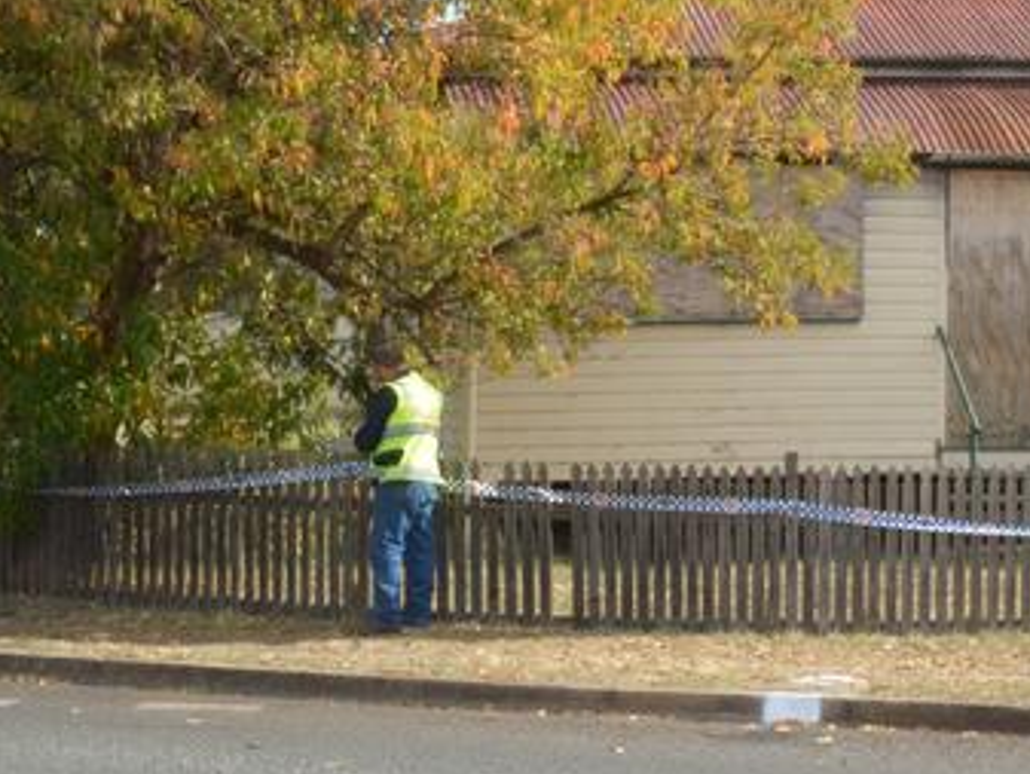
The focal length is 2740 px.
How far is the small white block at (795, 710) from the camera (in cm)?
1243.0
